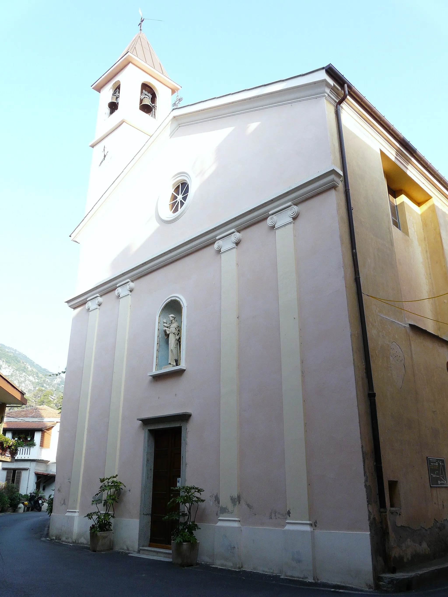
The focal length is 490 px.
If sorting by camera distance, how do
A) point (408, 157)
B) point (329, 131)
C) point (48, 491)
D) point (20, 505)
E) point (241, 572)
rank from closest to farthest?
1. point (241, 572)
2. point (329, 131)
3. point (408, 157)
4. point (20, 505)
5. point (48, 491)

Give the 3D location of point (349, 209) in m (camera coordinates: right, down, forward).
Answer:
(2.08, -1.48, 8.09)

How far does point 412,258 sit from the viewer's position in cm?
1059

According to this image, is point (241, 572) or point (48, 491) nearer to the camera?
point (241, 572)

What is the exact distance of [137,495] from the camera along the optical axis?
31.8ft

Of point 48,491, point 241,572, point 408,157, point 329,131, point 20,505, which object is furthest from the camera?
point 48,491

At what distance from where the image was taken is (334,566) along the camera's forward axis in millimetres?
6312

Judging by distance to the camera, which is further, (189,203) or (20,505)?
(20,505)

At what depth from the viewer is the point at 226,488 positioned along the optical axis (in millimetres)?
7988

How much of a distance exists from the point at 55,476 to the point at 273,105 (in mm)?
10394

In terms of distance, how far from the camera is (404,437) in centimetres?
736

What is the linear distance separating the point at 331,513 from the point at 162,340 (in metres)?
5.30

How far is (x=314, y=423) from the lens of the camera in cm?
715

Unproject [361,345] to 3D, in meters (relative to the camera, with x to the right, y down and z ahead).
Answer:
(2.03, 0.70, 7.21)

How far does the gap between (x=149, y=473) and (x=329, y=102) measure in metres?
7.92

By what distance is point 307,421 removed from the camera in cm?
725

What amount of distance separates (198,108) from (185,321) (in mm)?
5029

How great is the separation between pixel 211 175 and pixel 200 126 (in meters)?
1.56

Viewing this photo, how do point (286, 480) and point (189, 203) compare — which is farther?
point (189, 203)

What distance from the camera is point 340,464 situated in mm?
6668

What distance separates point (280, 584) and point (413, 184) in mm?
8701

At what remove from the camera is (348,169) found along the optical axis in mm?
8625

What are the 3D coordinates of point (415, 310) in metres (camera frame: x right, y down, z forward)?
(3.81, 0.25, 9.68)
